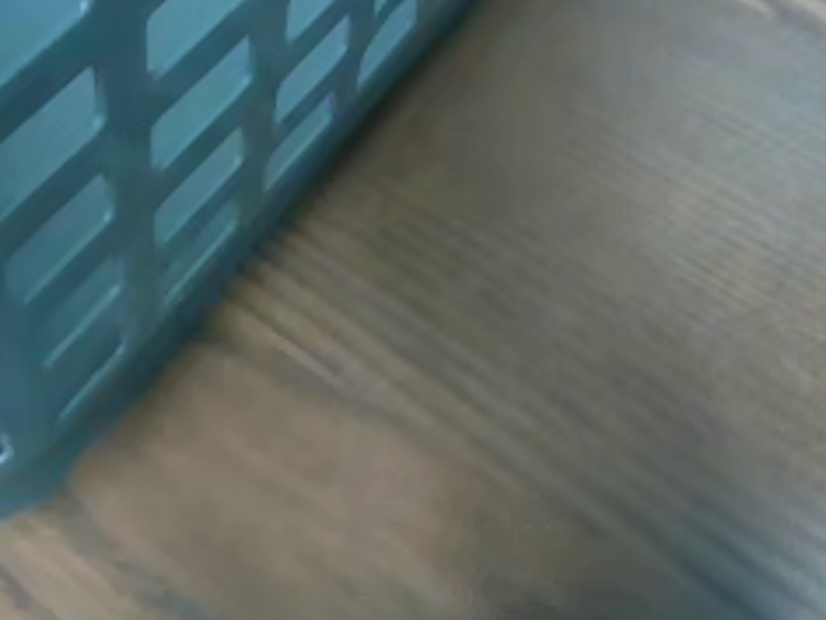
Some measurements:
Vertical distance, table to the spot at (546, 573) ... 0.0 inches
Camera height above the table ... 9.3 inches
